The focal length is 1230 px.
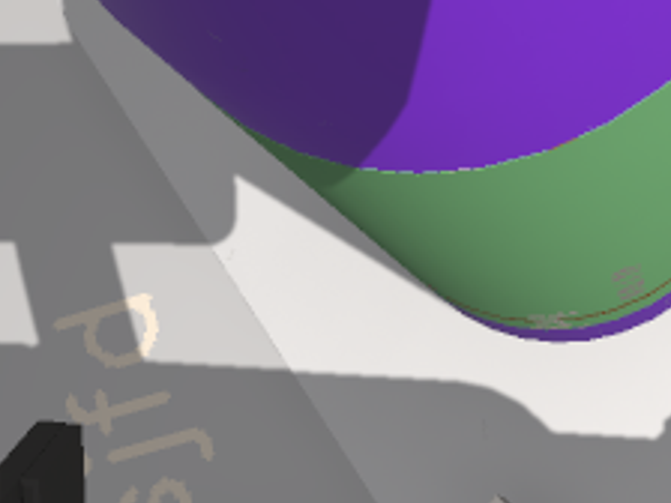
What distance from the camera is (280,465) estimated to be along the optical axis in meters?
0.22

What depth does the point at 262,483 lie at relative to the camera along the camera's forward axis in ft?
0.71

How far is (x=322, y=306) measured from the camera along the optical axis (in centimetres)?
21.9

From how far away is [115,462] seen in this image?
22.6 cm

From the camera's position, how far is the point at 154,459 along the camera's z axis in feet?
0.74

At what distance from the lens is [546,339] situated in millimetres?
204

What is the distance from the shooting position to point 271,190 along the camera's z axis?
0.23 metres

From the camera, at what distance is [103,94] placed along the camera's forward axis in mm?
243

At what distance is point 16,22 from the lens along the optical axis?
25.2cm

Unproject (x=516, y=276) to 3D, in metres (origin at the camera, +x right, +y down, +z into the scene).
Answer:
(0.022, 0.003, 0.150)

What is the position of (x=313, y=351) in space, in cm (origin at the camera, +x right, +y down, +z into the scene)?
(-0.4, 1.8, 21.8)

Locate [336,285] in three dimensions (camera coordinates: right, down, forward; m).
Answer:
(0.000, 0.006, 0.219)
